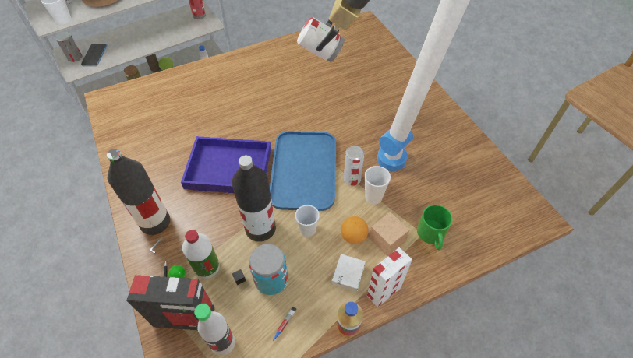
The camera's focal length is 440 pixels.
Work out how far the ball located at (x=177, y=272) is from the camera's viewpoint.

112 centimeters.

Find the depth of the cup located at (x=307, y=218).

123 centimeters.

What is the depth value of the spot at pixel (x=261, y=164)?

138 centimeters.

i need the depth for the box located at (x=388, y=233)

115 centimeters.

